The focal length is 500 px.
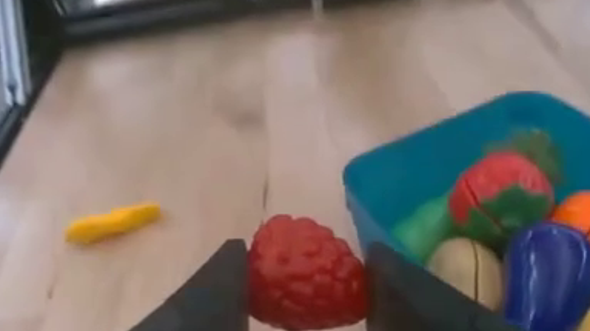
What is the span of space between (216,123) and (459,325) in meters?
0.377

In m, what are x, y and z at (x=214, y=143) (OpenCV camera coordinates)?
(-0.066, -0.017, 0.410)

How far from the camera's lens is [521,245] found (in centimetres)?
22.0

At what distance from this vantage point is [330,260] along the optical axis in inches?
3.99

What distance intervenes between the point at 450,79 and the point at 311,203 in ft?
0.592

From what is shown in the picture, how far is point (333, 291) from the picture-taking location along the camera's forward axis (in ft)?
0.321

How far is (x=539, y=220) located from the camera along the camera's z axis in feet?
0.781

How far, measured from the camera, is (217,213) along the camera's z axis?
348 millimetres

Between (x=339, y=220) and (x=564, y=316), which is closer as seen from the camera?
(x=564, y=316)

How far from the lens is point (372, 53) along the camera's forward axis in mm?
488

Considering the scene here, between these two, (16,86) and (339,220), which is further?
(16,86)

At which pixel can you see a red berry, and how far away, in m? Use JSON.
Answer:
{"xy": [307, 273], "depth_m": 0.099}

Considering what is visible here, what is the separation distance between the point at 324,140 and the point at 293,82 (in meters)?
0.097

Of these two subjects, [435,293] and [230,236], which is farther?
[230,236]

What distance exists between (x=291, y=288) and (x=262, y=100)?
36.3cm

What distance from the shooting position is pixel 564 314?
20.2cm

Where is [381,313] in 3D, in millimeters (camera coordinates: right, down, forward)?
(16, 27, 92)

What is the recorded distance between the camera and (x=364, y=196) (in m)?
0.269
